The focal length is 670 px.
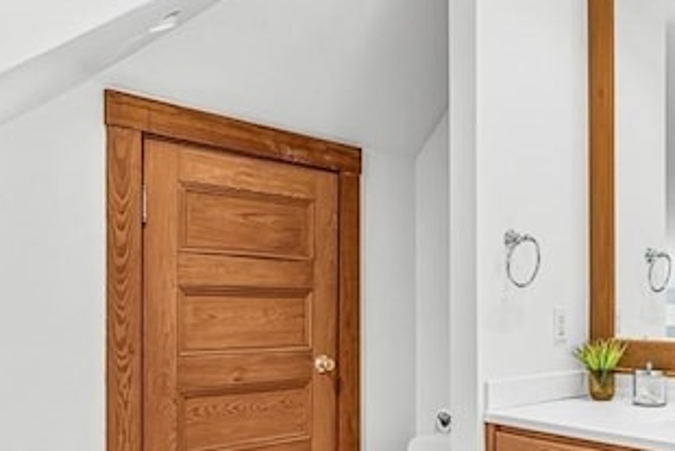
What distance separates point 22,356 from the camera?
7.24ft

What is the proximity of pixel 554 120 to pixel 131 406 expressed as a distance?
5.67 feet

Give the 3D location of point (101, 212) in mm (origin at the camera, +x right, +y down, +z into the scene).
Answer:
(-745, -26, 2402)

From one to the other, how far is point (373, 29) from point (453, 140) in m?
0.77

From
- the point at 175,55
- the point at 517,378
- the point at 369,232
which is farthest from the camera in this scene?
the point at 369,232

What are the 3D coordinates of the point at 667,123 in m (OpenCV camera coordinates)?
(1.15, -0.36, 2.21)

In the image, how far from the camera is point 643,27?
2272 millimetres

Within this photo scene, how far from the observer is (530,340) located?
2075 millimetres

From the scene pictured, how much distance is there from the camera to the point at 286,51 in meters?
2.59

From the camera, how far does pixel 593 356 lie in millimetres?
2065

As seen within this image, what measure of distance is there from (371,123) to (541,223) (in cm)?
108

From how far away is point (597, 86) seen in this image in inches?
91.1

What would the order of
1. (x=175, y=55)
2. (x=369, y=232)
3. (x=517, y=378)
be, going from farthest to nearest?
(x=369, y=232)
(x=175, y=55)
(x=517, y=378)

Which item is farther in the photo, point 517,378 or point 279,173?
point 279,173

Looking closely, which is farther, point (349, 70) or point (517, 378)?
point (349, 70)

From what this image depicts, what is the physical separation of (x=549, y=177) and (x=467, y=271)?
0.47 meters

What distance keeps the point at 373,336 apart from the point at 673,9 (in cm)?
177

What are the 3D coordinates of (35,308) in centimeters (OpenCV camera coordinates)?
(-90, 27, 225)

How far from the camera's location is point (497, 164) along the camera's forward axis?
2062mm

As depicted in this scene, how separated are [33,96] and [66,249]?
0.49 metres

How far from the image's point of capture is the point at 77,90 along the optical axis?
2.37 m

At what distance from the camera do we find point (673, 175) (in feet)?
7.14

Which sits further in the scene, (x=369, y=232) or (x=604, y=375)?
(x=369, y=232)
